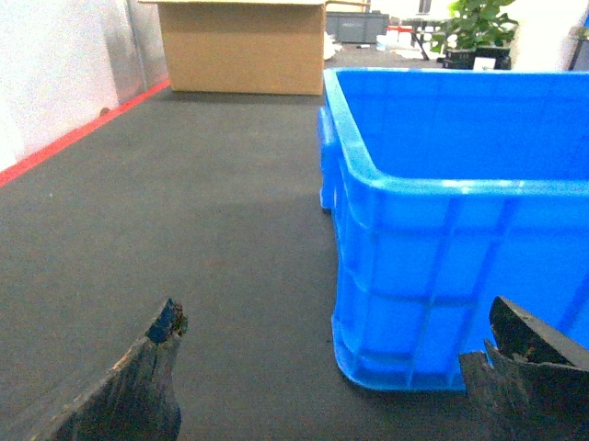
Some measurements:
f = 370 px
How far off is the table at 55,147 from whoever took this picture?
I'd estimate 72.1cm.
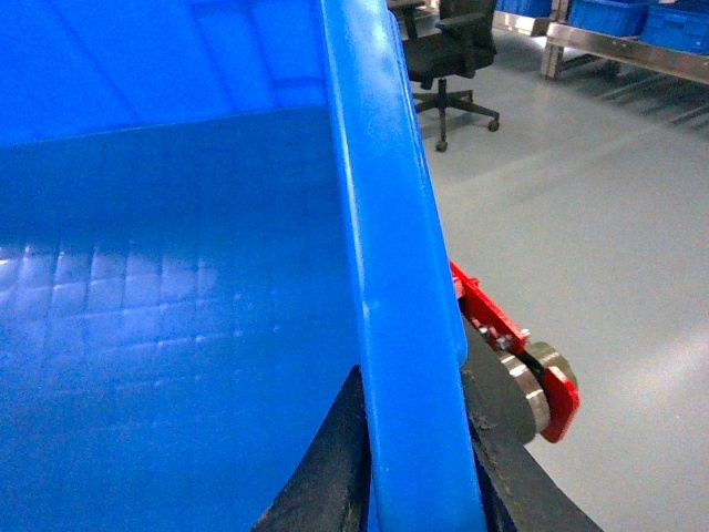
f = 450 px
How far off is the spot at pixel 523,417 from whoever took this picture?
I'd estimate 41.4cm.
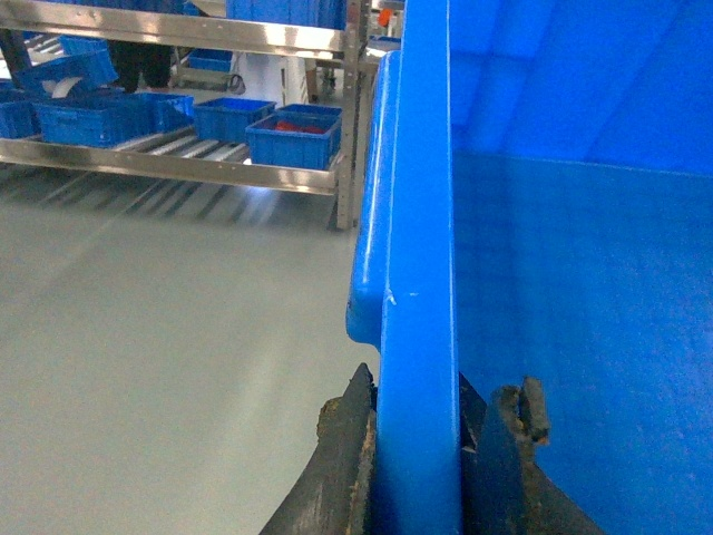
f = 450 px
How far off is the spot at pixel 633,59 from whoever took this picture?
I'd estimate 24.2cm.
